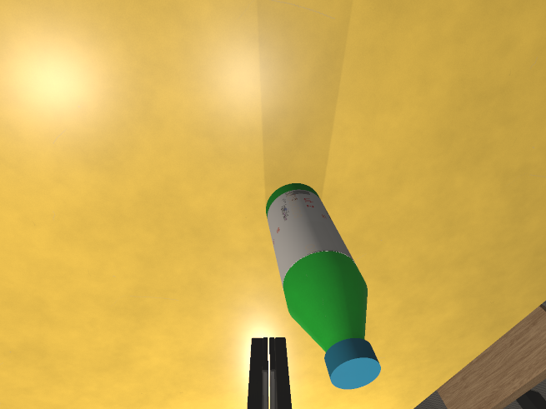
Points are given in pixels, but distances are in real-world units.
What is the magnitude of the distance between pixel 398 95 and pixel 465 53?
0.214 ft

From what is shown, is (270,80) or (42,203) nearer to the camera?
(270,80)

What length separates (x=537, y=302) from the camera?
0.494 meters

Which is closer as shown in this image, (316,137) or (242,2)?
(242,2)

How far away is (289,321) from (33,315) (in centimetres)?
31.2

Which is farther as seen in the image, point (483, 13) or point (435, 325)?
point (435, 325)

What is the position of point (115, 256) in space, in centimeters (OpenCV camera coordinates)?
(-17.2, 5.6, 35.1)

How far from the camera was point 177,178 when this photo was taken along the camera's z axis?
31.7 centimetres

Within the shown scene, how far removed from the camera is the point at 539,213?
1.327 ft

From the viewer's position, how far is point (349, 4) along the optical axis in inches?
10.39

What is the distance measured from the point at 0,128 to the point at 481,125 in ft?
1.462

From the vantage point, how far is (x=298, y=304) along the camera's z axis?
0.222m

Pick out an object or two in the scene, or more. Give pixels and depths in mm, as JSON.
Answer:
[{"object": "bottle", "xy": [322, 283], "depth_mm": 217}]

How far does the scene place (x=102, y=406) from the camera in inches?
18.86

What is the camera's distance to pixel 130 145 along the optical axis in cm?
29.4

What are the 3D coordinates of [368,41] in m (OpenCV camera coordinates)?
(0.080, -0.138, 0.279)

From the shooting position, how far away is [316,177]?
0.337 metres

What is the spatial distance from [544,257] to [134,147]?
20.92 inches
